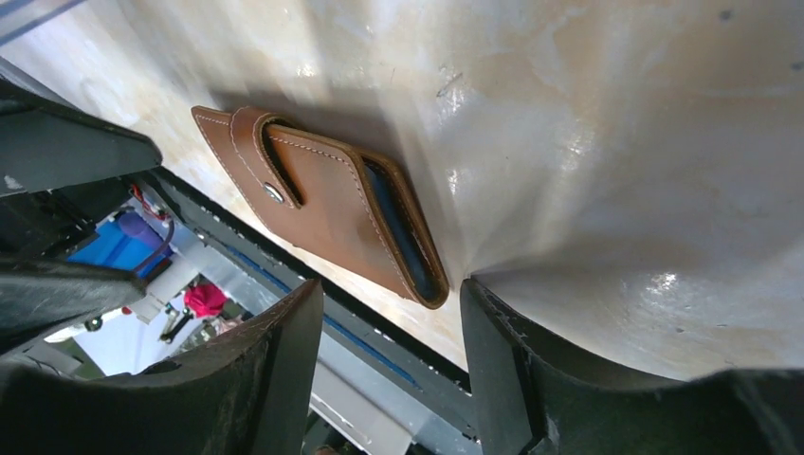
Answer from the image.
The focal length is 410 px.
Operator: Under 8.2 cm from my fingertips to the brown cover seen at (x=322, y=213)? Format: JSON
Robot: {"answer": true}
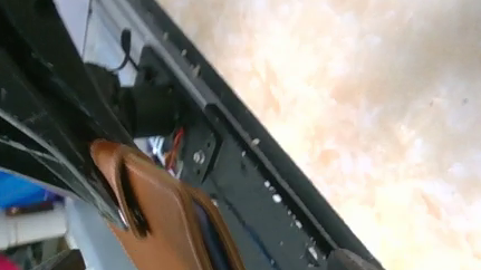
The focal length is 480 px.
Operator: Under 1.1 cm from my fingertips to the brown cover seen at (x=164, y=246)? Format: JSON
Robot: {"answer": false}
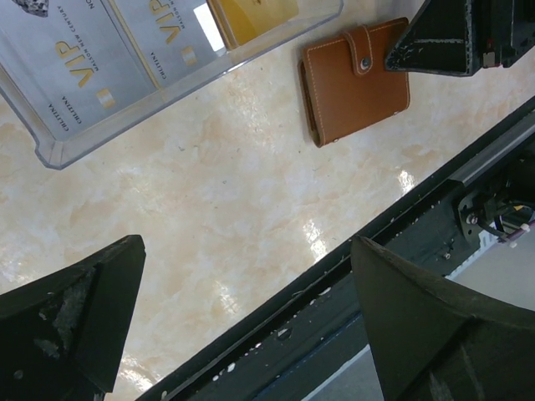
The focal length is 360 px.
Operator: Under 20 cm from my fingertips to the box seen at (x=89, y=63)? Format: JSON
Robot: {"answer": true}
